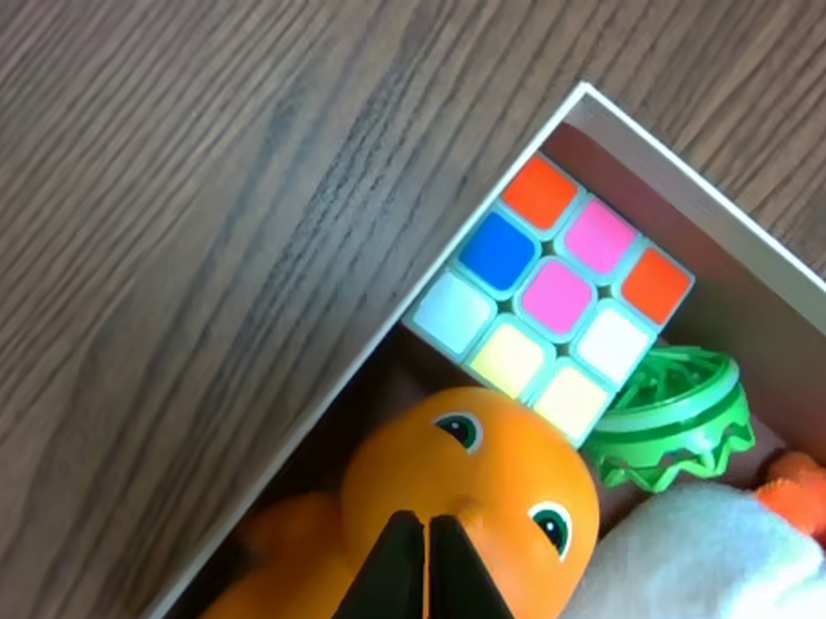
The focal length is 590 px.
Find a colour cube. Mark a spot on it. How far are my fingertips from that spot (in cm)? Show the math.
Where the fingertips would meet: at (421, 537), depth ≈ 9.5 cm
Colour cube: at (543, 309), depth ≈ 15.5 cm
Forward = object depth − fingertip depth = 15.5 − 9.5 = 6.0 cm
Right of the fingertips ≈ 3.2 cm
Down from the fingertips ≈ -3.9 cm
Total distance = √(forward² + right² + down²) = √(6.0² + 3.2² + (-3.9)²) = 7.8 cm
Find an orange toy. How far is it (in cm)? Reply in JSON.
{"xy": [467, 460], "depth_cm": 12.7}
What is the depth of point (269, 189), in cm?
19.8
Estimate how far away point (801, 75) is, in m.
0.22
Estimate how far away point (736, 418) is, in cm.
16.6
